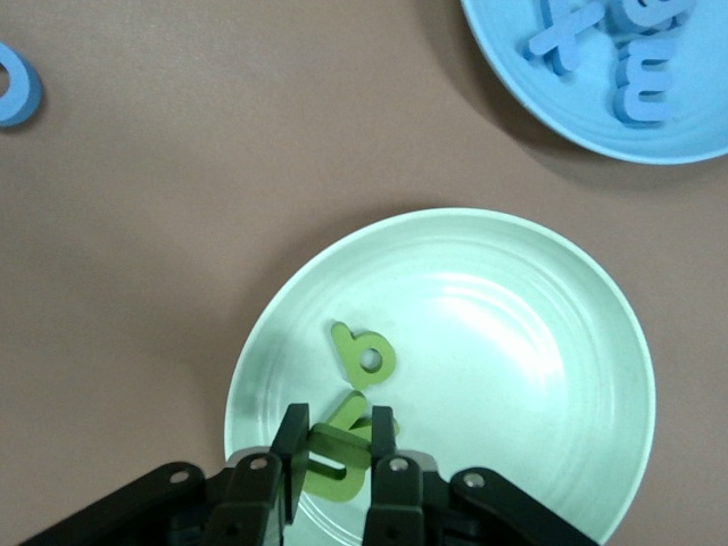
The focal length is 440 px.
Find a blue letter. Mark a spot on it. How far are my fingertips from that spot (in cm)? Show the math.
Where the fingertips would meet: pixel (339, 444), depth ~ 16.4 cm
Blue letter: pixel (635, 80), depth ~ 20.4 cm
Forward = object depth - fingertip depth = 20.4 - 16.4 = 4.0 cm
Right of the fingertips ~ 13.5 cm
Down from the fingertips ~ -15.5 cm
Distance = sqrt(forward**2 + right**2 + down**2) = sqrt(4.0**2 + 13.5**2 + (-15.5)**2) = 20.9 cm
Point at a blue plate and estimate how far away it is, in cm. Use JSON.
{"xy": [575, 102], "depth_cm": 20.6}
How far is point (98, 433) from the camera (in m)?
0.204
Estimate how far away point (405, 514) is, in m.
0.092
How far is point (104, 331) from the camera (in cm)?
19.9
